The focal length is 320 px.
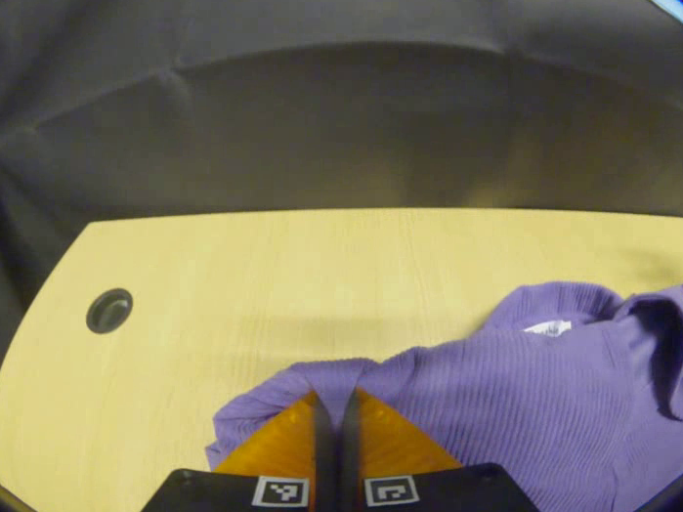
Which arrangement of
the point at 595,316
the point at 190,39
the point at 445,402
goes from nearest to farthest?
the point at 445,402 < the point at 595,316 < the point at 190,39

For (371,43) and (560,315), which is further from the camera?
(371,43)

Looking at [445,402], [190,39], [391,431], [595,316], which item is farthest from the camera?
[190,39]

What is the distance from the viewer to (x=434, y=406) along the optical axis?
0.416 ft

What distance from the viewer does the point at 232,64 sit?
8.78 inches

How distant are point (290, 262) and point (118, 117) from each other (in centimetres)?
29.4

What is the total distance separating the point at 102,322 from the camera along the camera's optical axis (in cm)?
21.2

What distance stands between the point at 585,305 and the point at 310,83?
1.008 feet

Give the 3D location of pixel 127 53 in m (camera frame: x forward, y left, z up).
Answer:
(0.203, 0.235, 0.251)

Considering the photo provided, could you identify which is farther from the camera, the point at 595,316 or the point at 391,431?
the point at 595,316

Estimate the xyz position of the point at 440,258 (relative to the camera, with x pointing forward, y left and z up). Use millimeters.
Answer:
(259, -86, -3)

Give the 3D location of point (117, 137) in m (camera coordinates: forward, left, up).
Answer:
(0.282, 0.278, 0.165)

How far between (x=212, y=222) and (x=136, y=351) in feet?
0.580

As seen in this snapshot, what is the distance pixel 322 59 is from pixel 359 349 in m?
0.266

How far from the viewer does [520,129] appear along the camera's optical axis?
0.241 m

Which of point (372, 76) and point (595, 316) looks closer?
point (595, 316)

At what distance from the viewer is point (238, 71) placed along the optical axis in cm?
22.9

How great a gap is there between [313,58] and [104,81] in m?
0.260

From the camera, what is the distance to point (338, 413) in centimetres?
11.9

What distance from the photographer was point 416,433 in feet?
0.315

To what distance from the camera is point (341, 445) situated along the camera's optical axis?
0.305 feet

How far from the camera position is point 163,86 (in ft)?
0.779

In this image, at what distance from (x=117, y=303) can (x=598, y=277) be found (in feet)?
1.501
